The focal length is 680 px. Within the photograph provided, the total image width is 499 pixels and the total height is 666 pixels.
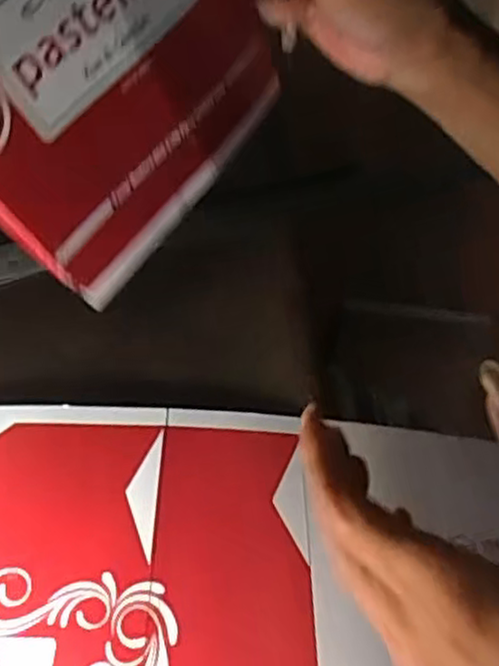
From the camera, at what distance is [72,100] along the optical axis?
0.756 ft

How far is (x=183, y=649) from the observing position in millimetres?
274

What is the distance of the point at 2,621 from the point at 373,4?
0.278 metres

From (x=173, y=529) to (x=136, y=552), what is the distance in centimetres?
1.8

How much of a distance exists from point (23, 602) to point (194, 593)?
2.64 inches

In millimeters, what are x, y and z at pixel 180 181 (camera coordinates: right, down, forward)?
(-28, -62, 272)

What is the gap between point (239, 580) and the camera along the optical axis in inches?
11.53

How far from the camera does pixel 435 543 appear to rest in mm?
206

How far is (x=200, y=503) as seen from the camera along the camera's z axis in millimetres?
313

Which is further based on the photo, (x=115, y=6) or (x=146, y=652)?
(x=146, y=652)

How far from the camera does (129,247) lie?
0.266 metres

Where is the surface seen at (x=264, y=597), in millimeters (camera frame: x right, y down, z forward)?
(6, 104, 290)

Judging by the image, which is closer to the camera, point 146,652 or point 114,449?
point 146,652

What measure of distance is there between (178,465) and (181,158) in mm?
143

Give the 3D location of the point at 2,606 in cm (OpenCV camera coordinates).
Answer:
(-9.6, 10.5, 28.0)

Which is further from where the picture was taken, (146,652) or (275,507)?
(275,507)

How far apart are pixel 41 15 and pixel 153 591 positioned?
22.0 centimetres

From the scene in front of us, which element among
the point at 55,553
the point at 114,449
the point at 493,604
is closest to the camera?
the point at 493,604

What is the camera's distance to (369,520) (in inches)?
8.54

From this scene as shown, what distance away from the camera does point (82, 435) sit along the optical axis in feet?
1.093

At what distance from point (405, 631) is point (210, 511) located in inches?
4.91

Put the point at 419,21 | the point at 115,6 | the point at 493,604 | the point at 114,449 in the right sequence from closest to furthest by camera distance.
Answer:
the point at 493,604, the point at 115,6, the point at 419,21, the point at 114,449

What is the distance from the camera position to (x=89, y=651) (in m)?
0.271
